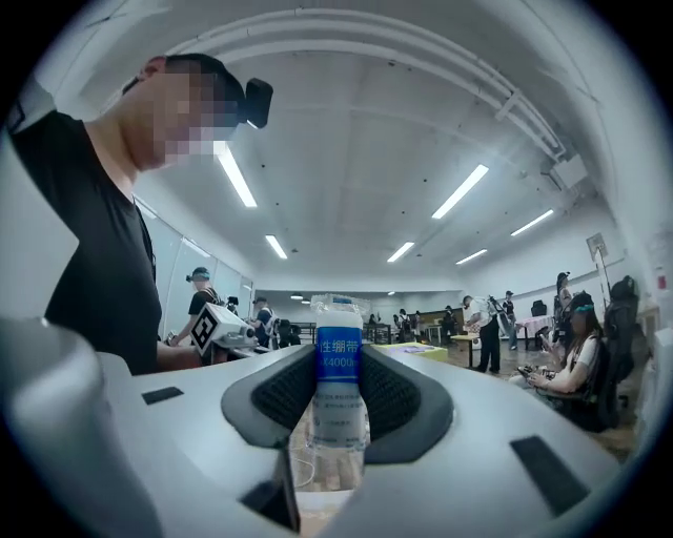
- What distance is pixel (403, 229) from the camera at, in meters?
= 4.255
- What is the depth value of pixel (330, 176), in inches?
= 108.6
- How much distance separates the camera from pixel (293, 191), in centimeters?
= 310.8
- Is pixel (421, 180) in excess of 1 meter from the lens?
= yep
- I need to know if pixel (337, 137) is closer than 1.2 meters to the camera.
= nope
